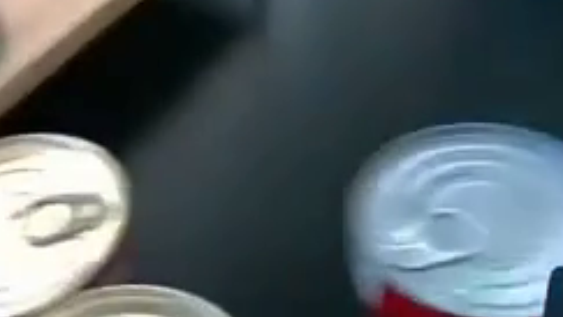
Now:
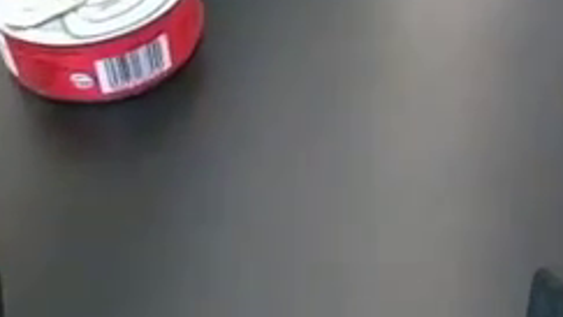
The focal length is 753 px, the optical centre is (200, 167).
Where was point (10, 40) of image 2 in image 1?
[383, 279]
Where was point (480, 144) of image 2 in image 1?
out of view
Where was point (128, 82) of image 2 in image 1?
out of view
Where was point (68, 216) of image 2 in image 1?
out of view
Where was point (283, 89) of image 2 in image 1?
out of view
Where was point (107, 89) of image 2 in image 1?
out of view
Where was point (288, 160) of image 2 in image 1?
out of view
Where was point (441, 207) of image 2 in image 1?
out of view
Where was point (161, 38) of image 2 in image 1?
out of view
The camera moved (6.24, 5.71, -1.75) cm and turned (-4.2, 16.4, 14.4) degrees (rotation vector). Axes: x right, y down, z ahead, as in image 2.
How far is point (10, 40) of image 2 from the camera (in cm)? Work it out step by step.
Same point in image 1: (383, 279)
Lens distortion: small
Corrected for the turn = (383, 279) rotated by (4.2, -16.4, -14.4) degrees = (180, 200)
Parallax in x = 180 − 10 = 170 px
Pixels from centre = 180 − 200 = -20 px
Depth = (focal length × move right − pixels from centre × move ahead) ÷ parallax = (753 × 6.24 − (-20) × (-1.75)) ÷ 170 = (4698.72 − 35) ÷ 170 = 4663.72 ÷ 170 = 27.4 cm
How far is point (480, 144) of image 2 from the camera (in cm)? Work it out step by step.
Same point in image 1: out of view, so can't triangulate
Depth by eye ≈ 26.2 cm
